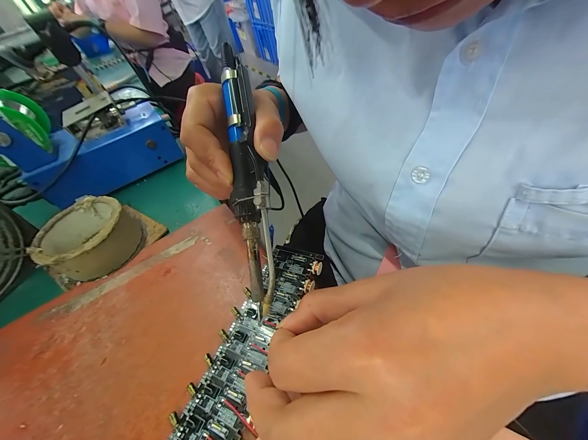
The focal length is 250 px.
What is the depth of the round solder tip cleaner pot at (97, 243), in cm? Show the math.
Edge pixels: (57, 285), (149, 216)
Physical span across the line of sight ~ 12.5 cm
Apparent span = sqrt((149 - 57)**2 + (285 - 216)**2) = 115 px
Distance = focal length * physical span / apparent span = 250 * 12.5 / 115 = 27.2 cm
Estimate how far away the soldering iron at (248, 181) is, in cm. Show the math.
Edge pixels: (239, 59), (260, 319)
Physical span across the line of sight ~ 18.5 cm
Apparent span = sqrt((260 - 239)**2 + (319 - 59)**2) = 261 px
Distance = focal length * physical span / apparent span = 250 * 18.5 / 261 = 17.7 cm
